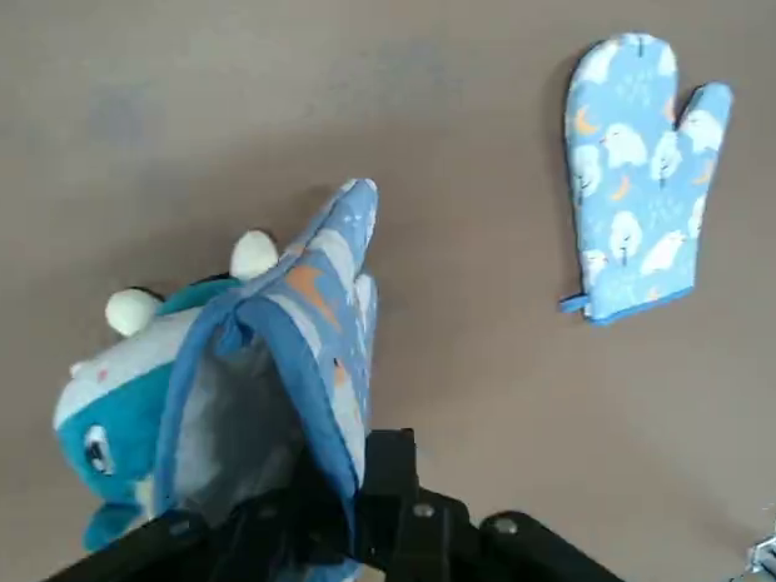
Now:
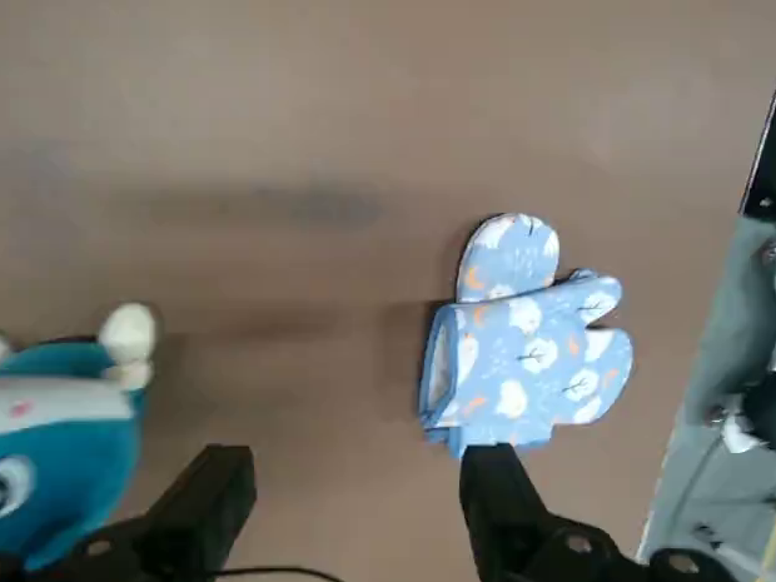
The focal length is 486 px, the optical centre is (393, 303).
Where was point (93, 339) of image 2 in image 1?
[227, 275]
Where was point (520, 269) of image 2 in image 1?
[634, 99]
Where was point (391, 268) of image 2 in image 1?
[492, 135]
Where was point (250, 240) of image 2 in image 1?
[344, 139]
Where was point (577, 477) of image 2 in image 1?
[728, 323]
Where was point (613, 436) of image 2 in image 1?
[765, 270]
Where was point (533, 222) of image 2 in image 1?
[642, 39]
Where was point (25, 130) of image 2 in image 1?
[109, 79]
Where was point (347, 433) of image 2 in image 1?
[481, 320]
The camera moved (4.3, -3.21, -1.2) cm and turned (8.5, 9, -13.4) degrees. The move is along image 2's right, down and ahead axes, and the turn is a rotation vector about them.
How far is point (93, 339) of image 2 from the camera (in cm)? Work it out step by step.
Match in image 1: (227, 275)
Lens distortion: small
Corrected for the turn = (227, 275) rotated by (-8.5, -9, 13.4) degrees = (141, 298)
Shift in x = 141 - 93 = 48 px
Pixels from centre = 141 - 393 = -252 px
Depth = (focal length * move right - pixels from centre * move ahead) / shift = (486 * 4.3 - (-252) * (-1.2)) / 48 = (2089.8 - 302.4) / 48 = 1787.4 / 48 = 37.2 cm
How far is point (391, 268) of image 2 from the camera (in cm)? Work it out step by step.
Match in image 1: (492, 135)
Lens distortion: small
Corrected for the turn = (492, 135) rotated by (-8.5, -9, 13.4) degrees = (439, 232)
Shift in x = 439 - 391 = 48 px
Pixels from centre = 439 - 393 = 46 px
Depth = (focal length * move right - pixels from centre * move ahead) / shift = (486 * 4.3 - 46 * (-1.2)) / 48 = (2089.8 - (-55.2)) / 48 = 2145 / 48 = 44.7 cm
